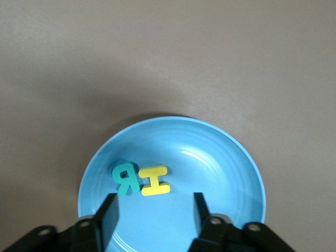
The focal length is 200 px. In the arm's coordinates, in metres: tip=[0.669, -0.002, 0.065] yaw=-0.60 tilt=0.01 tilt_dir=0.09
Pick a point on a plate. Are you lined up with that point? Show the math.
Plate: at (210, 157)
Spot straight below the gripper: (158, 175)
Offset right in the picture ≈ 0.058 m
Offset up in the picture ≈ 0.018 m
Picture right, in the arm's axes = (cos(yaw), sin(yaw)) = (cos(-0.60), sin(-0.60)) = (0.825, -0.565)
Picture up, in the arm's axes = (-sin(yaw), cos(yaw)) = (0.565, 0.825)
Move = offset right × picture right + offset up × picture up = 0.058 × (0.825, -0.565) + 0.018 × (0.565, 0.825) = (0.058, -0.018) m
Target = tip + move = (0.669, -0.002) + (0.058, -0.018) = (0.727, -0.020) m
Length of the move = √(0.058² + (-0.018)²) = 0.061 m
Lined up (within 0.02 m)? 0.061 ≥ 0.02, so no
